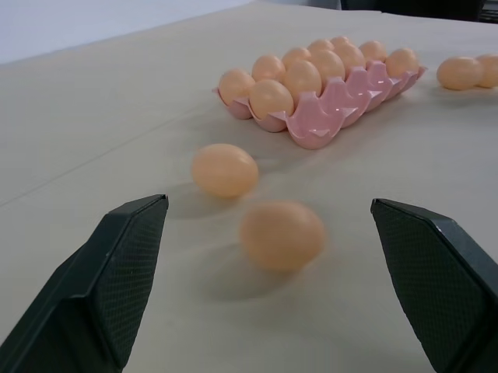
[INFO] width of the pale orange egg near column 268, row 95: 37 millimeters
